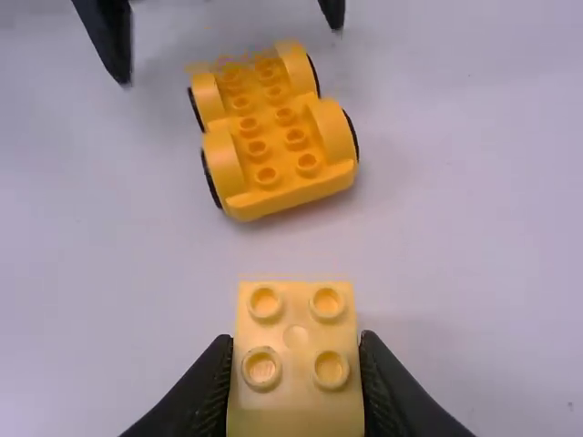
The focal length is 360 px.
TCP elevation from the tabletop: 2.4 centimeters
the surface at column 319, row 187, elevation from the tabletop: 1.6 centimeters
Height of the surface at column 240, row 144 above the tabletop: 2.3 centimeters
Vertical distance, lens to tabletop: 12.1 centimeters
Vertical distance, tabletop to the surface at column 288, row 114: 2.2 centimeters
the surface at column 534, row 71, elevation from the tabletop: 0.0 centimeters
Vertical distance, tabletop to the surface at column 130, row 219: 0.0 centimeters
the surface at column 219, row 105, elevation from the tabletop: 2.5 centimeters
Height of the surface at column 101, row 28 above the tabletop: 6.1 centimeters
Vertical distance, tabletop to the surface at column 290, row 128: 2.3 centimeters
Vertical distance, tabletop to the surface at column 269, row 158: 2.1 centimeters
